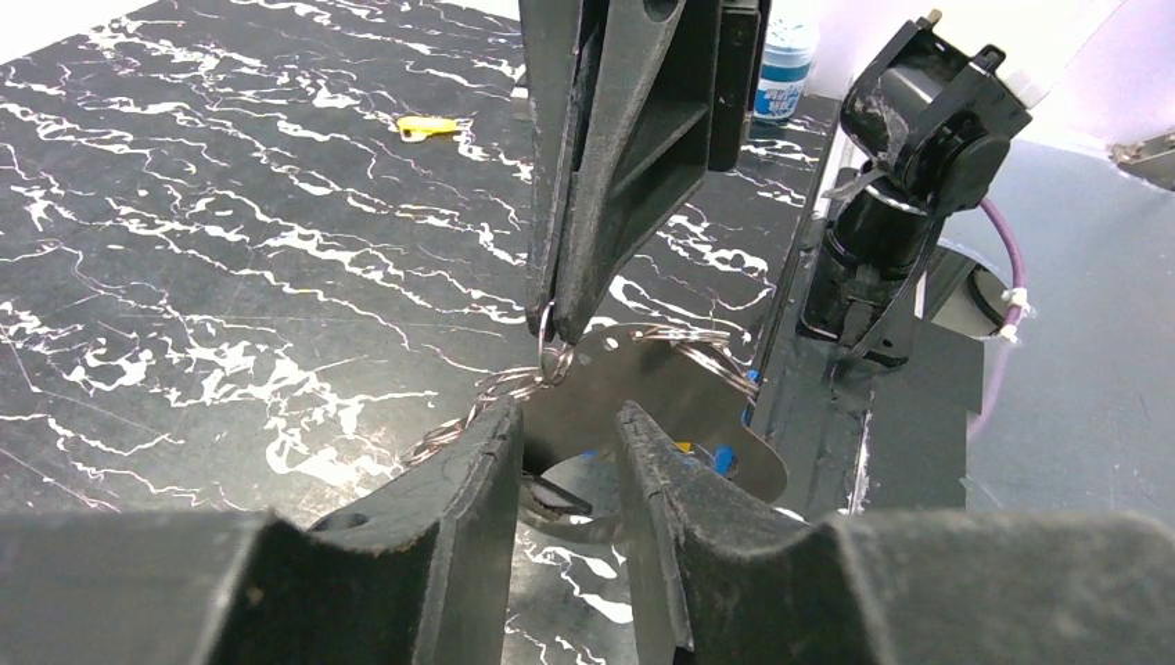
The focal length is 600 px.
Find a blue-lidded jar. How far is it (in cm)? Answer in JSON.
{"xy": [793, 38], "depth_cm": 51.1}
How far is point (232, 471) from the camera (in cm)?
29.9
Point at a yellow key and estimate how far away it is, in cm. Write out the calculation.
Location: (417, 128)
Edges: (398, 129), (459, 129)
Apparent size = 459 - 398 = 61 px
Real size: about 5.1 cm
Distance from the camera = focal length * real size / apparent size = 600 * 5.1 / 61 = 50.2 cm
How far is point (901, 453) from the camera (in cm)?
33.0
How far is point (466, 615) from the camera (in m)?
0.073
